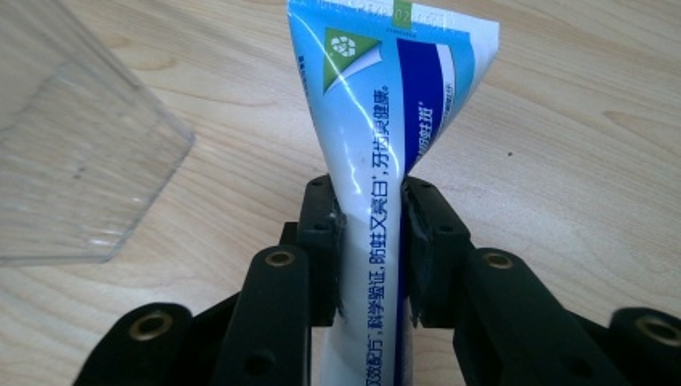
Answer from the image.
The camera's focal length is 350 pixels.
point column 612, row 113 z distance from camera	6.7 in
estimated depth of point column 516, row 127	6.8 in
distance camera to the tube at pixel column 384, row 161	3.2 in
